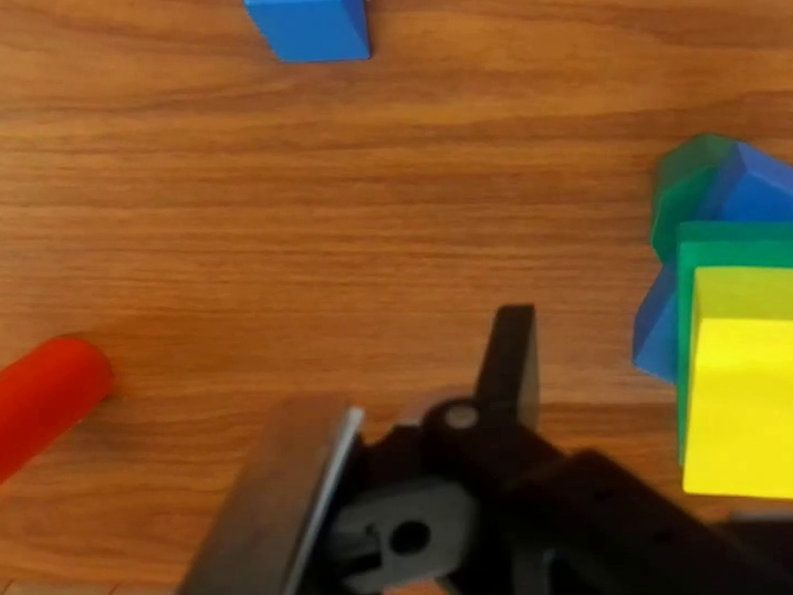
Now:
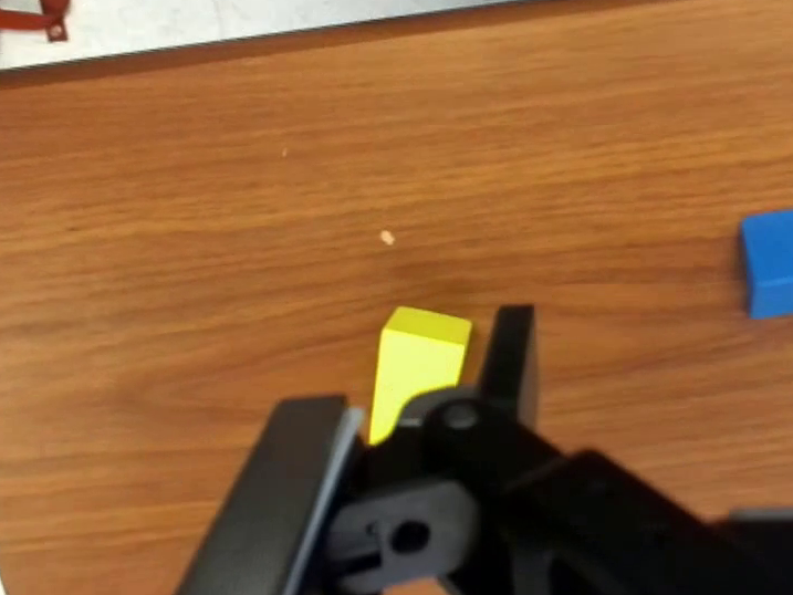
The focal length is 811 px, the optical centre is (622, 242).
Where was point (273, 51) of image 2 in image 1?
out of view
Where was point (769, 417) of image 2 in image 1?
[315, 192]
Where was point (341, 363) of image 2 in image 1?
out of view
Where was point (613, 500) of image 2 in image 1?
on the gripper
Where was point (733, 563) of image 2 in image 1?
on the gripper
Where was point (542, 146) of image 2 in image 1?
out of view
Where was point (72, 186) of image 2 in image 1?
out of view
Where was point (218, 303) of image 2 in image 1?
out of view
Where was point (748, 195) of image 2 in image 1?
out of view
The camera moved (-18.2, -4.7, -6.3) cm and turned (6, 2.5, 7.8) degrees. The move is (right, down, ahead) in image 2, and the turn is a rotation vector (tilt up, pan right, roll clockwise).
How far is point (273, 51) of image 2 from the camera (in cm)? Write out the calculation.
Match in image 1: out of view, so can't triangulate
Depth ≈ 30.1 cm
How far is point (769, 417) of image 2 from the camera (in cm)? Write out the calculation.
Match in image 1: (315, 192)
Lens distortion: small
Corrected for the turn = (315, 192) rotated by (-6, -2.5, -7.8) degrees = (275, 322)
Disparity in x = 275 − 769 = -494 px
Pixels from centre = 275 − 622 = -347 px
Depth = (focal length × move right − pixels from centre × move ahead) / disparity = (811 × (-18.2) − (-347) × (-6.3)) / (-494) = (-14760.2 − 2186.1) / (-494) = -16946.3 / (-494) = 34.3 cm
